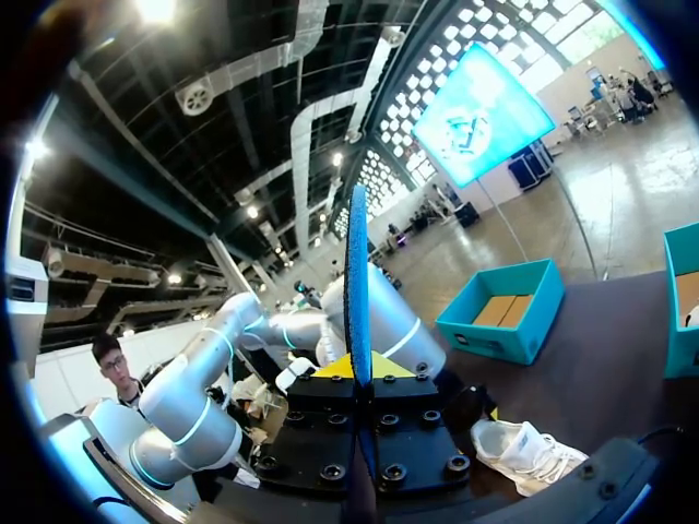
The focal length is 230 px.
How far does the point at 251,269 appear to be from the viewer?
7456mm

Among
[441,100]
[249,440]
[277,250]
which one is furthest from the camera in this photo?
[277,250]

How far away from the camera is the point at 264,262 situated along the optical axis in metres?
7.464

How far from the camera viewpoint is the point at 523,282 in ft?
2.230

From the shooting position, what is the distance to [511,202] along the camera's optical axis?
14.744ft

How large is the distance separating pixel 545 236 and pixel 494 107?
217.5 cm

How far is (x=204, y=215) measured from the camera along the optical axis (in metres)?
5.394

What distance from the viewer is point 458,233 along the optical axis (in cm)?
564.9

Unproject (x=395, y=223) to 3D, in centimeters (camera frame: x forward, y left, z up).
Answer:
(749.1, -102.7, 150.3)

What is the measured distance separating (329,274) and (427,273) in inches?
139.43

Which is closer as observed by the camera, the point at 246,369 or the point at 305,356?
the point at 305,356

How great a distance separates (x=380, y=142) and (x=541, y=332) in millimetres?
7987

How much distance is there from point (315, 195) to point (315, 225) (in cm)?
103.8

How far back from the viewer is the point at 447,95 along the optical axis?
1.123 m

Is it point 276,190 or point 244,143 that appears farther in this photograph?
point 276,190

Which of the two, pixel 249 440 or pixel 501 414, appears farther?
pixel 249 440

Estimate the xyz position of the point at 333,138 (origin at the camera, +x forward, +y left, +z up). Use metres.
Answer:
(6.492, 1.000, 4.183)

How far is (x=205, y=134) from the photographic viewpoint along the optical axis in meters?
3.611

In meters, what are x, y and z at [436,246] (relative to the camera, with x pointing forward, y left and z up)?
(5.965, -1.917, 0.602)

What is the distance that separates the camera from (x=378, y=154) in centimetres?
722.4

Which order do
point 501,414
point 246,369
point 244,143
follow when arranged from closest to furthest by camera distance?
point 501,414, point 246,369, point 244,143

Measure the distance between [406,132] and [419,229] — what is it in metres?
3.231

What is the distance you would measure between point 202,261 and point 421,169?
24.909ft
